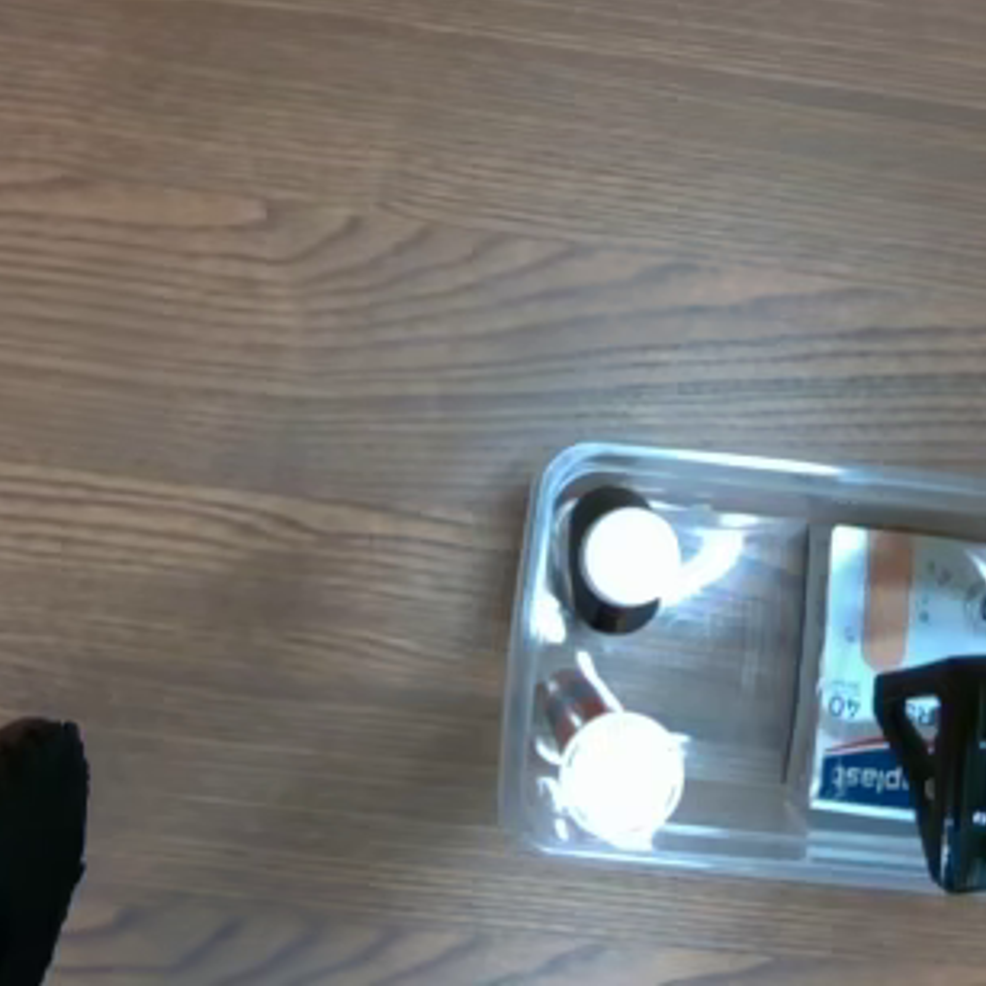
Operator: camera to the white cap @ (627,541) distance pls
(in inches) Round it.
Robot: about 13 in
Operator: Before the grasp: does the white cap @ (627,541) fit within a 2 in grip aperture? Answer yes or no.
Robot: yes
